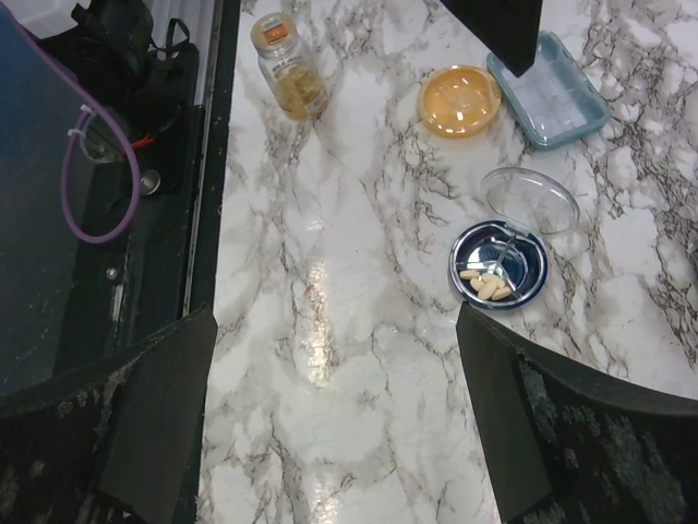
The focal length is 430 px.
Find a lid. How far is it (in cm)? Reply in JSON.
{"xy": [459, 100], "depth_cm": 39.8}
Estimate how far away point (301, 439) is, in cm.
33.8
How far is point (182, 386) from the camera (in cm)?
12.1
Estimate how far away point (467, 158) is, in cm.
39.0
